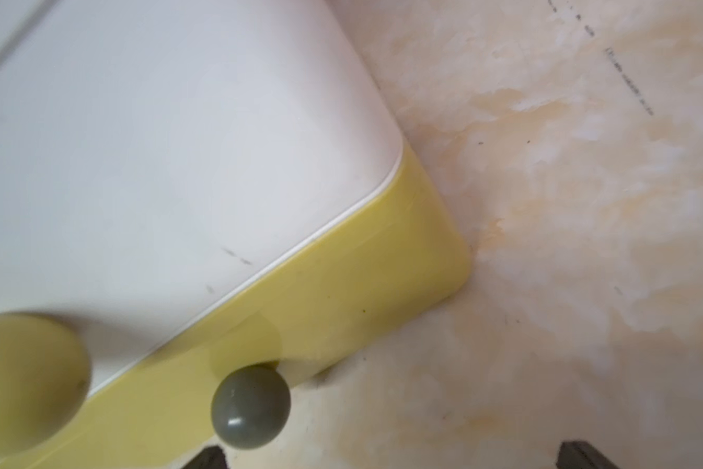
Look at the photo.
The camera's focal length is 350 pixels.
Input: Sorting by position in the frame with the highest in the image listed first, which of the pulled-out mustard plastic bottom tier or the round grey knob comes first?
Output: The pulled-out mustard plastic bottom tier
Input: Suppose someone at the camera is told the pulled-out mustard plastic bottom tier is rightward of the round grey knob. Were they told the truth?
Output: Yes
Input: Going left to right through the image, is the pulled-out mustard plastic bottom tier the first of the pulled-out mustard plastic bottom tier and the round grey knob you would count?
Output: No
